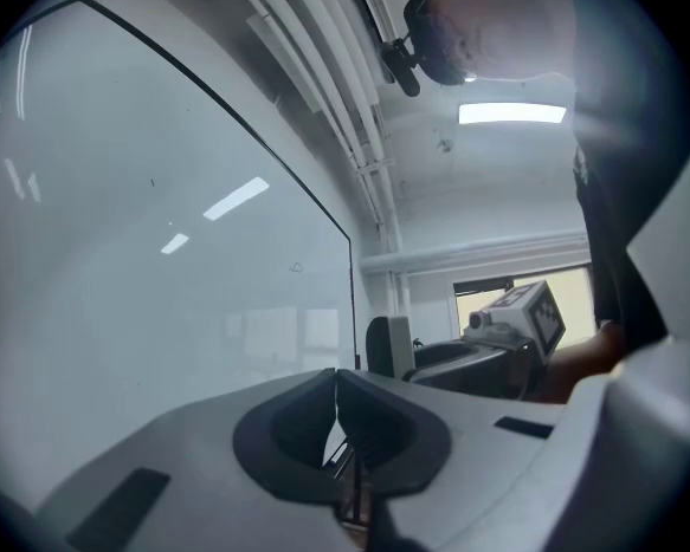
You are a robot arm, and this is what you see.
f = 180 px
How far back from the lens is the spot at (398, 281)?
Options: 150 centimeters | 92 centimeters | 244 centimeters
-> 244 centimeters
How far back from the lens is the spot at (503, 272)?
Options: 216 centimeters | 1467 centimeters | 409 centimeters | 775 centimeters
-> 216 centimeters
How far back from the lens is the spot at (412, 359)?
Options: 20 centimeters | 9 centimeters | 14 centimeters | 6 centimeters
-> 14 centimeters
How far back from the lens is the spot at (373, 362)?
Options: 14 centimeters | 21 centimeters
-> 14 centimeters
How far back from the lens is the spot at (321, 335)?
Options: 102 centimeters | 54 centimeters
-> 54 centimeters
How far back from the lens is the spot at (385, 190)?
Options: 100 centimeters | 70 centimeters | 142 centimeters | 202 centimeters
-> 202 centimeters
From the camera, how far is the spot at (219, 377)?
Options: 62 centimeters | 44 centimeters | 31 centimeters | 22 centimeters
-> 22 centimeters
